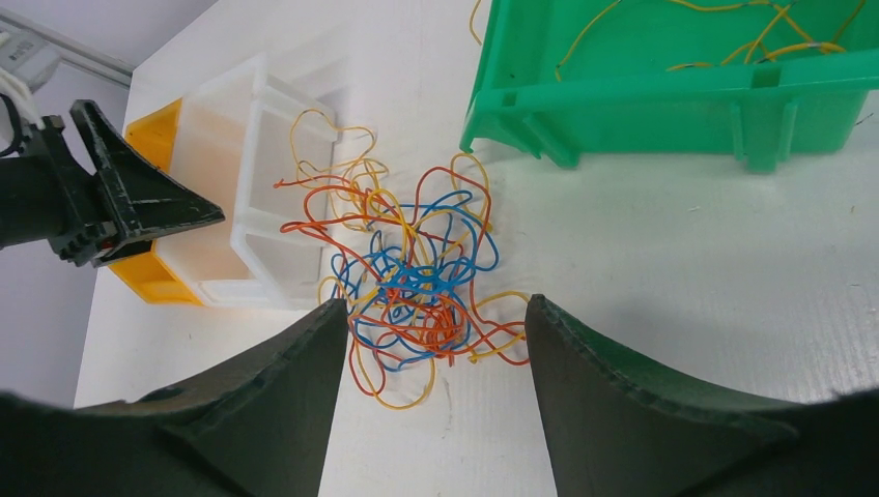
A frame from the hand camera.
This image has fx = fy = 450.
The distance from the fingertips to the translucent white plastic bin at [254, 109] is 24.5 centimeters.
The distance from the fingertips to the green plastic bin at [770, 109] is 12.9 centimeters.
